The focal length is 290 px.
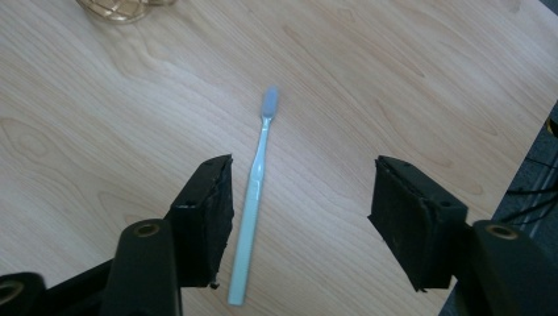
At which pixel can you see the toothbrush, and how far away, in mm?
[254,198], 244 mm

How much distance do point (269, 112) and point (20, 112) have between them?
0.672ft

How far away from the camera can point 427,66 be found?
0.297 metres

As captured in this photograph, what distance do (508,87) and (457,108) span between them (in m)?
0.070

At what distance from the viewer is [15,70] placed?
0.239 metres

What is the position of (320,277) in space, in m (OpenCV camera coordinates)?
(0.036, 0.103, 0.246)

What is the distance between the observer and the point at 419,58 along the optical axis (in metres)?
0.297

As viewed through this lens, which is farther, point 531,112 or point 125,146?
point 531,112

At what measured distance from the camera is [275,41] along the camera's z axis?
10.86 inches

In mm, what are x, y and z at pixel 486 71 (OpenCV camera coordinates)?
(225, -93, 307)

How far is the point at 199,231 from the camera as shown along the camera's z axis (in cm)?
7.0

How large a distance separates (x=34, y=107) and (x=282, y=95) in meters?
0.208

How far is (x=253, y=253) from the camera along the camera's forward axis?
0.240 meters

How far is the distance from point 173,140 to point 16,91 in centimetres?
13.3

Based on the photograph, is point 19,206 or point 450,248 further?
point 19,206

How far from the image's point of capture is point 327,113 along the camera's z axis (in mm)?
271

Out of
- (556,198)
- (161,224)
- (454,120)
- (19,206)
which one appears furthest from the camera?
(556,198)

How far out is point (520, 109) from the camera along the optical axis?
0.305 metres
